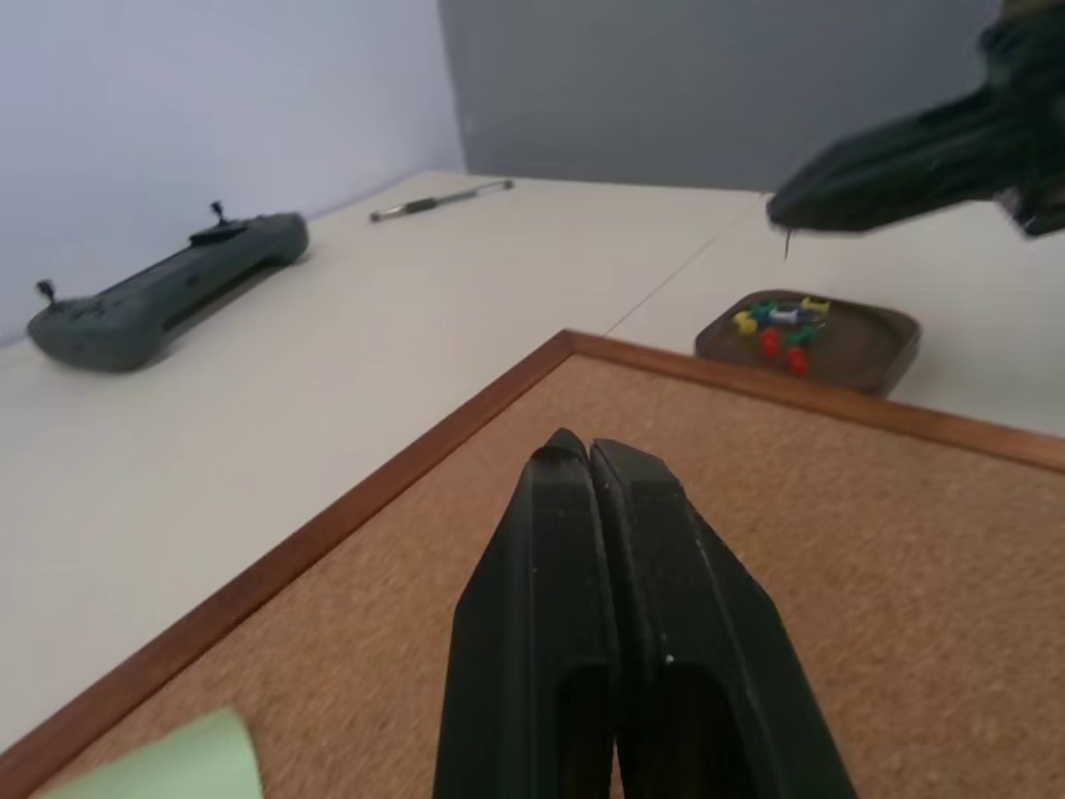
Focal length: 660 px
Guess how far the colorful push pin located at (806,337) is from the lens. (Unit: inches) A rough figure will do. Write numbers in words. twelve inches
